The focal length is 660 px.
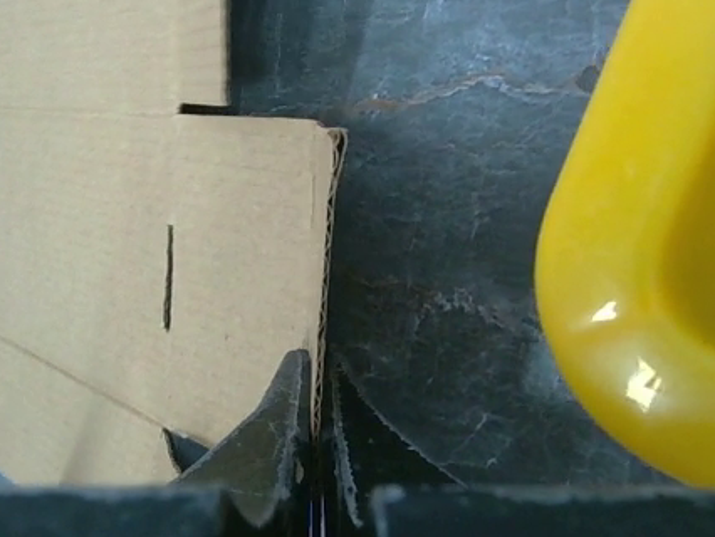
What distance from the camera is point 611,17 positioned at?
0.126 meters

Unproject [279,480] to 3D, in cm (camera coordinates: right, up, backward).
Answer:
(-1.0, -2.6, -7.9)

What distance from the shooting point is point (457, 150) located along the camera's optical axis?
14.3cm

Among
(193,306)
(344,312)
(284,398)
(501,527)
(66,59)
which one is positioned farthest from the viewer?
(66,59)

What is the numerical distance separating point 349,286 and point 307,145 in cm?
3.5

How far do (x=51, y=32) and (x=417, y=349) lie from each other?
7.01 inches

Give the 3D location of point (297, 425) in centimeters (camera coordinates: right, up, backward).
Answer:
(-0.9, -2.4, -10.0)

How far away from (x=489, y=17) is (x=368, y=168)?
42mm

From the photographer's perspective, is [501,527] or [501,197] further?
[501,197]

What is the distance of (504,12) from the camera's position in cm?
13.9

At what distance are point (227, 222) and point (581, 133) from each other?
12.1 cm

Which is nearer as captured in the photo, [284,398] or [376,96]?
[284,398]

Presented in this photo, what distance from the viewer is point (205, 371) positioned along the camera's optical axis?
0.176 meters

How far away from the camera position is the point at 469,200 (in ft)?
0.459

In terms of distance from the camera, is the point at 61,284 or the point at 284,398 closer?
the point at 284,398

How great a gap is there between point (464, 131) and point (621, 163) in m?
0.084

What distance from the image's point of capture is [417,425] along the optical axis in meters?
0.142

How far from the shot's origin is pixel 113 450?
201 millimetres

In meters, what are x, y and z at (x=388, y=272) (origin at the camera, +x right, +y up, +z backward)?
(0.007, -0.001, -0.150)

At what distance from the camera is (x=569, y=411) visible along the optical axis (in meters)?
0.124

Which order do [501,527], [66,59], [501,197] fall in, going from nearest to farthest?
[501,527]
[501,197]
[66,59]

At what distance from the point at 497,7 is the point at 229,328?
0.326 ft

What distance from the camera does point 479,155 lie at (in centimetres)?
13.9
